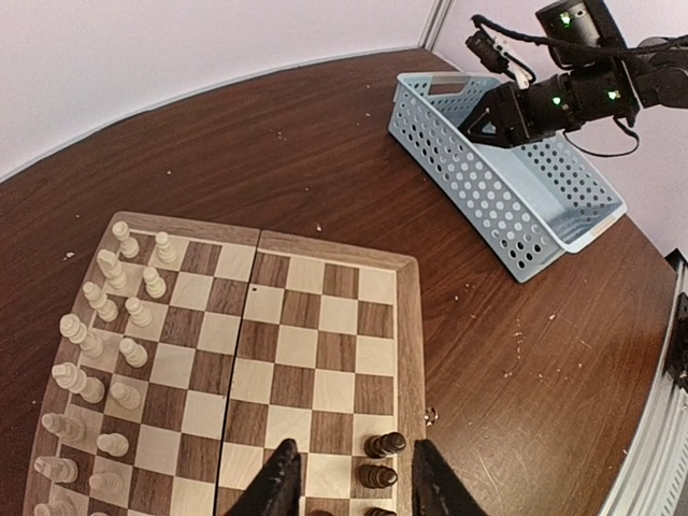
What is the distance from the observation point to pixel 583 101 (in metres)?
0.28

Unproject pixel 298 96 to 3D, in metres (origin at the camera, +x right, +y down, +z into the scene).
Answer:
(-0.079, -0.246, 0.474)

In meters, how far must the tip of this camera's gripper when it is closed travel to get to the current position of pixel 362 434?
0.16

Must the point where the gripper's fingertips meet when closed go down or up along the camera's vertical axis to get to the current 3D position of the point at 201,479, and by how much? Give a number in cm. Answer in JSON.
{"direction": "down", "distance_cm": 8.4}

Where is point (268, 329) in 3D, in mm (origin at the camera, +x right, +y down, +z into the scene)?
(-63, 45, 261)

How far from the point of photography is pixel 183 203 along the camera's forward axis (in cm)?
33.4

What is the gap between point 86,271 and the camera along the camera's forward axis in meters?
0.27

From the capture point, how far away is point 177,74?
42.0 centimetres

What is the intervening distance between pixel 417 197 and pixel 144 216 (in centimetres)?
29.2

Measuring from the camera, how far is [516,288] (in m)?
0.37

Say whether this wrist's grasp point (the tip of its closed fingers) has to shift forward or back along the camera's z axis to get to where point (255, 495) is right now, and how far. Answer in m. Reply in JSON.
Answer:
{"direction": "back", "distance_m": 0.029}

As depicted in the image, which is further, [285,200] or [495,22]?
[495,22]

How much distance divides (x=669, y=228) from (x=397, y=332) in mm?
625

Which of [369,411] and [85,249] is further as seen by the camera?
[85,249]

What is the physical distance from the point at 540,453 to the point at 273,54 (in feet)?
2.11

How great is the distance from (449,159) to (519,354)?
0.736 ft

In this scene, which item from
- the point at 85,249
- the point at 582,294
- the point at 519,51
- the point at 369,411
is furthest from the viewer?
the point at 519,51

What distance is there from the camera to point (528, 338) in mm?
340

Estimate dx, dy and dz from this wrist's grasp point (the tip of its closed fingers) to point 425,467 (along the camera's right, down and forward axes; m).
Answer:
(0.016, -0.006, -0.017)

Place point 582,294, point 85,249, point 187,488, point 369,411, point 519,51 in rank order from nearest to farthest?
1. point 187,488
2. point 369,411
3. point 85,249
4. point 582,294
5. point 519,51

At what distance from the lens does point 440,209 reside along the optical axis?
0.41 metres

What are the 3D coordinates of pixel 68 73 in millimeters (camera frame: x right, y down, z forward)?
(-345, -236, 299)

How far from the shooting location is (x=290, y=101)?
1.518ft

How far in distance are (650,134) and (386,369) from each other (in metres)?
0.64

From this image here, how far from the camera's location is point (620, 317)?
0.39 metres

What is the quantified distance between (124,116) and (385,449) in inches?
19.82

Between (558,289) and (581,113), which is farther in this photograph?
(558,289)
